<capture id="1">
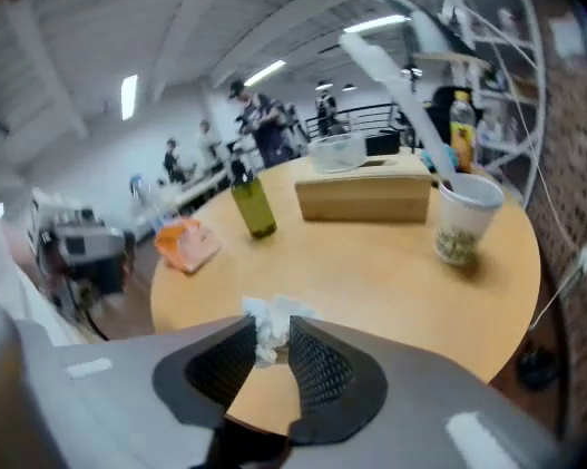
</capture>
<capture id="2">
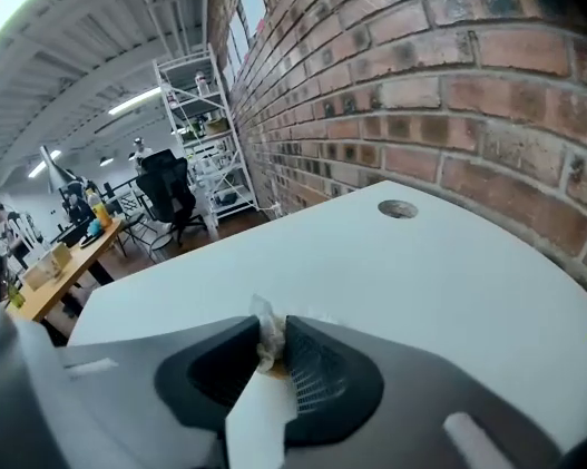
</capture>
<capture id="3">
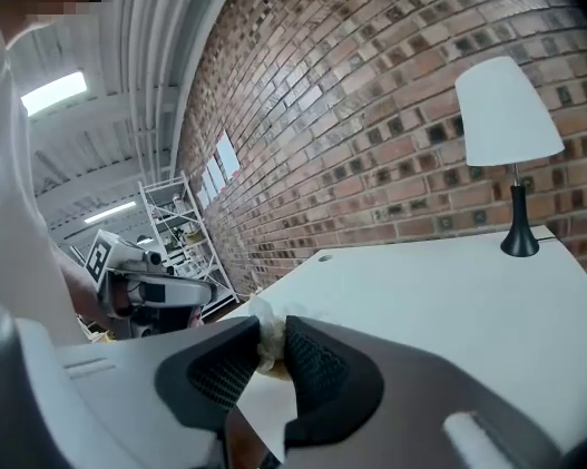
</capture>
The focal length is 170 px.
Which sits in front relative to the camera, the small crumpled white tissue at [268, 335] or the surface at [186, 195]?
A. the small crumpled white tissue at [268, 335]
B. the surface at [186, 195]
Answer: A
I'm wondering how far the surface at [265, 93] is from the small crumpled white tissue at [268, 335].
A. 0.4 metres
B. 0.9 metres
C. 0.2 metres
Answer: B
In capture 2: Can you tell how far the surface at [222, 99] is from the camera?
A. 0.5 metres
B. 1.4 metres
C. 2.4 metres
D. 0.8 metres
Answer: B
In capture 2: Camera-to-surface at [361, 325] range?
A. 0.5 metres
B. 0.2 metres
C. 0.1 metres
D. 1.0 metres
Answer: C
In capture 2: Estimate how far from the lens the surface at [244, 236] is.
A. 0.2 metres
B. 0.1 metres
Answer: A
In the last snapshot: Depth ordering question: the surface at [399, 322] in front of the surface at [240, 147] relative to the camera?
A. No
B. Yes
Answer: B
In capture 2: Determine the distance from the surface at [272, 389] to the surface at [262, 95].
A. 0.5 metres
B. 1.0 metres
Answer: B
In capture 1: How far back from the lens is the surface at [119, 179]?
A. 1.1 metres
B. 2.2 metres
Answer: B
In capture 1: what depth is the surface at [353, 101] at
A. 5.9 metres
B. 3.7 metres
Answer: B
